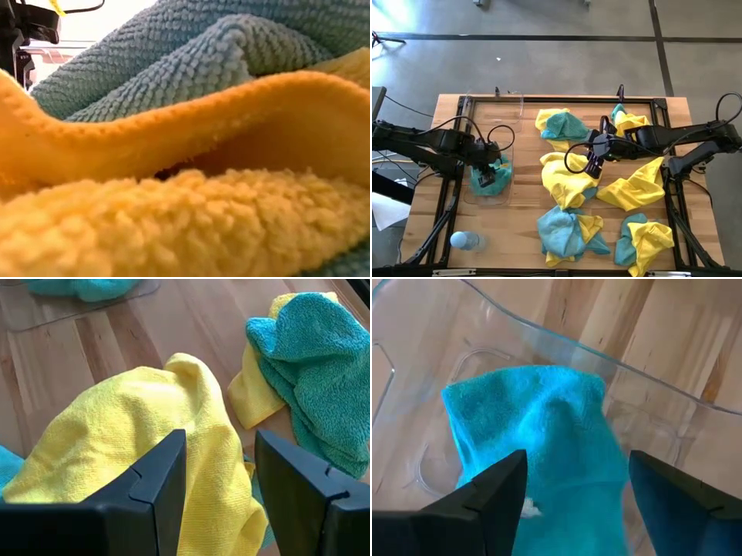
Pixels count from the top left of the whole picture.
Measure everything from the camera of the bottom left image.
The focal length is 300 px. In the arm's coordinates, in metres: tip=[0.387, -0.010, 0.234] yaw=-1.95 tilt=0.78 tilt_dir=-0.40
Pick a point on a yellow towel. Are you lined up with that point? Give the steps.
Yellow towel: at (134, 427)
Where the gripper would land if lowered straight down: (204, 489)
Offset right in the picture ≈ -0.066 m
Offset up in the picture ≈ 0.058 m
Picture right, in the arm's axes = (cos(yaw), sin(yaw)) = (cos(-1.95), sin(-1.95)) = (-0.370, -0.929)
Picture up, in the arm's axes = (-sin(yaw), cos(yaw)) = (0.929, -0.370)
Move = offset right × picture right + offset up × picture up = -0.066 × (-0.370, -0.929) + 0.058 × (0.929, -0.370) = (0.078, 0.040) m
Target = tip + move = (0.387, -0.010) + (0.078, 0.040) = (0.465, 0.030) m
Distance to move = √(0.078² + 0.040²) = 0.088 m
Lined up (within 0.02 m)? 0.088 ≥ 0.02, so no
